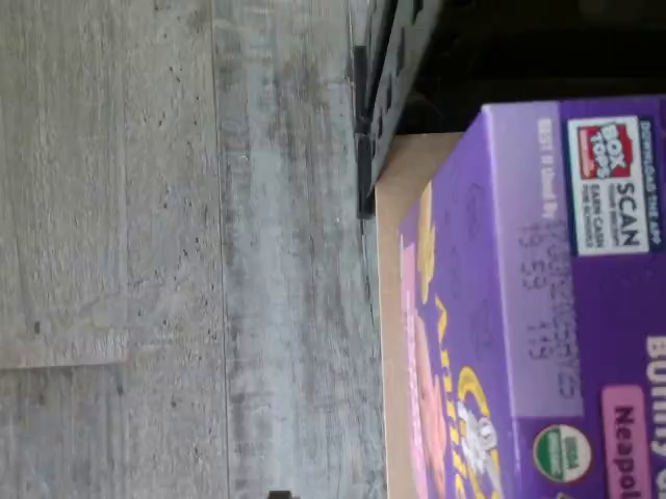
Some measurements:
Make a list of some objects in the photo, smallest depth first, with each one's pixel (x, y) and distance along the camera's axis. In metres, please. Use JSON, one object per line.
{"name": "purple cracker box", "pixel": [533, 263], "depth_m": 0.113}
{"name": "brown cardboard sheet", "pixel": [413, 160], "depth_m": 0.319}

